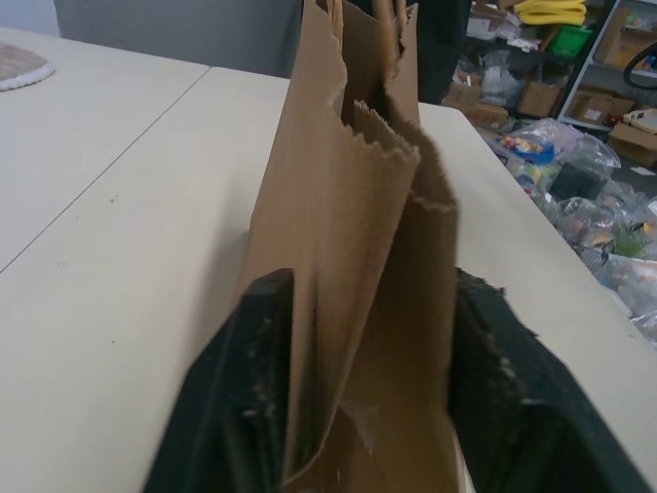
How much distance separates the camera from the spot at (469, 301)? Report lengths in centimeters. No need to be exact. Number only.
7
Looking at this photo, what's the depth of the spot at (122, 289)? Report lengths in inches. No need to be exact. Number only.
9
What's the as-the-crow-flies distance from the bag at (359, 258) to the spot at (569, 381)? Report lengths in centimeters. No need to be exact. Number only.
4
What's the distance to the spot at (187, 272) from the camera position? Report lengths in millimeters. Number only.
254
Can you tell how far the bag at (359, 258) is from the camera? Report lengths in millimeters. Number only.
65
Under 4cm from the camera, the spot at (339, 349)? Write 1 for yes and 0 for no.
0
